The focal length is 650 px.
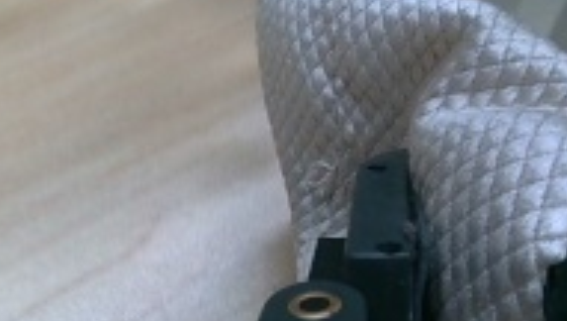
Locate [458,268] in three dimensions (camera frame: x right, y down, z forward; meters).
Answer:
(0.023, 0.014, 0.080)

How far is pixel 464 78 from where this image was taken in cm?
8.9

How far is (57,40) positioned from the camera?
0.193m

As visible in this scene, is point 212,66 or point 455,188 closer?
point 455,188

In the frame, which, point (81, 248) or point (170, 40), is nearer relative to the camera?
point (81, 248)

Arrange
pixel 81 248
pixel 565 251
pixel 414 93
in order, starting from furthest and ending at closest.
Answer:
1. pixel 81 248
2. pixel 414 93
3. pixel 565 251

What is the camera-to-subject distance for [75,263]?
6.15 inches

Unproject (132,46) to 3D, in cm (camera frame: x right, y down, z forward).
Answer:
(-4.2, -3.2, 19.3)

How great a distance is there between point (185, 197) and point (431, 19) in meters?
0.092

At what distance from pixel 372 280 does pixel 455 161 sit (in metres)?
0.020

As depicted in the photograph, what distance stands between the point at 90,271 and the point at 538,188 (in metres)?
0.111

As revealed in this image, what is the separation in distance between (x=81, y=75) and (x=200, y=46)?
3.3cm

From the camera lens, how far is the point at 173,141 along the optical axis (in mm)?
176

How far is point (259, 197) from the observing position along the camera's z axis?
168 millimetres

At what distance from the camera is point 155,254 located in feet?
0.518

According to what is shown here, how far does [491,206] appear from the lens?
0.078m

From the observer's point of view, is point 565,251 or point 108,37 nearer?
point 565,251

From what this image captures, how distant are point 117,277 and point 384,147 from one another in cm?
7.7

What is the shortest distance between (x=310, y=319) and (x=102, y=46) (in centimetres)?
14.2

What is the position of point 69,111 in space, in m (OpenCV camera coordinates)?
(-0.054, -0.013, 0.179)

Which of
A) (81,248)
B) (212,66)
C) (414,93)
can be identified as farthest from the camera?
(212,66)

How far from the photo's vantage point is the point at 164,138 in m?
0.176

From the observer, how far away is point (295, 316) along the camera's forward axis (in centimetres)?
7.1
